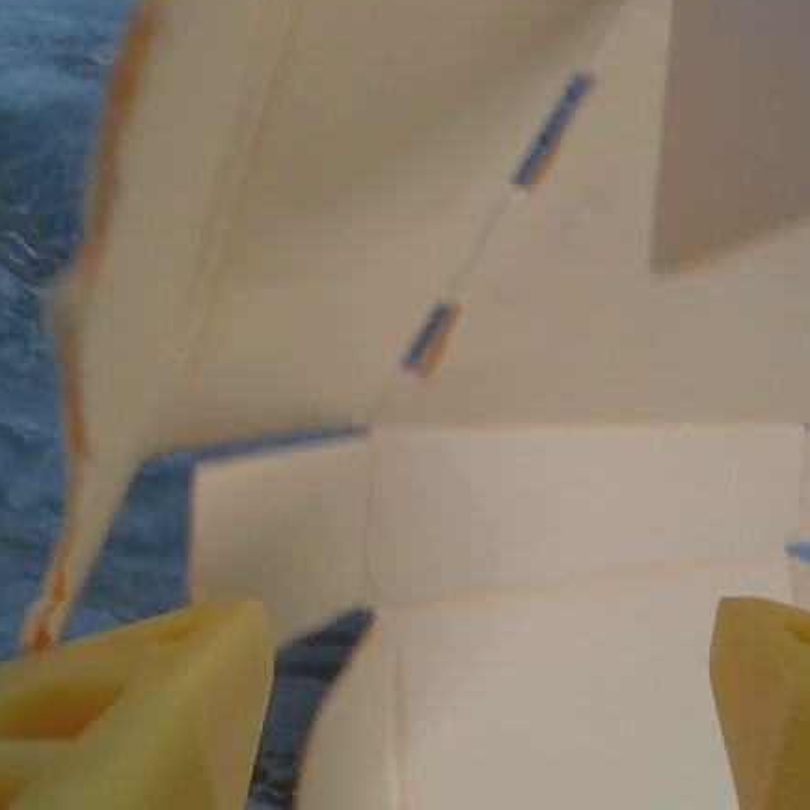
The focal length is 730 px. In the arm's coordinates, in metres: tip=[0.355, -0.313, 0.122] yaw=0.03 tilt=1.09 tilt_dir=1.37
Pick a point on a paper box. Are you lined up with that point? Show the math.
Paper box: at (490, 289)
Spot straight below the gripper: (351, 715)
Error right in the picture ≈ 0.000 m
Error up in the picture ≈ 0.056 m
Picture right, in the arm's axes = (cos(yaw), sin(yaw)) = (cos(0.03), sin(0.03)) = (1.000, 0.030)
Picture up, in the arm's axes = (-sin(yaw), cos(yaw)) = (-0.030, 1.000)
Move = error right × picture right + error up × picture up = 0.000 × (1.000, 0.030) + 0.056 × (-0.030, 1.000) = (-0.002, 0.056) m
New position = tip + move = (0.355, -0.313) + (-0.002, 0.056) = (0.353, -0.257) m
Distance to move = √((-0.002)² + 0.056²) = 0.056 m
Lined up (within 0.02 m)? 0.056 ≥ 0.02, so no
